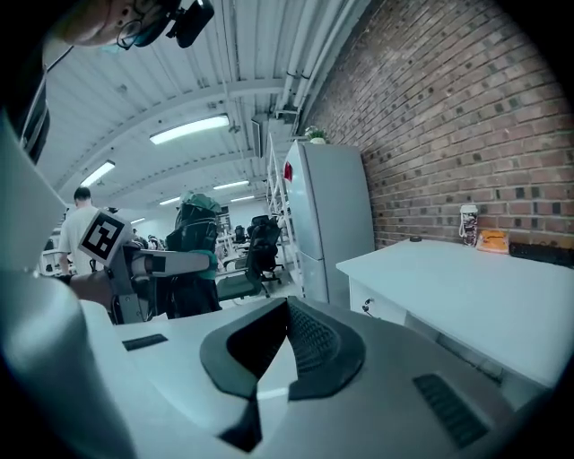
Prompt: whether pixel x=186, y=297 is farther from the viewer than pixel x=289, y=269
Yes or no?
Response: No

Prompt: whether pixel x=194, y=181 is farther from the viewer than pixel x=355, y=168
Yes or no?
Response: Yes

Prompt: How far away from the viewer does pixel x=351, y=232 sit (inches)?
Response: 36.8 in

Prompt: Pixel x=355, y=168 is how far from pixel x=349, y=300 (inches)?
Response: 41.6 in

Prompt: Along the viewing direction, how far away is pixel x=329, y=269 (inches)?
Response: 35.9 in

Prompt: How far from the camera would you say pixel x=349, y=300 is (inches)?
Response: 38.2 in

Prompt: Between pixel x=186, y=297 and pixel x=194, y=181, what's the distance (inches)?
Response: 190.2 in

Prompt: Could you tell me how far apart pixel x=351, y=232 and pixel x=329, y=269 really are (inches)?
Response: 12.2 in

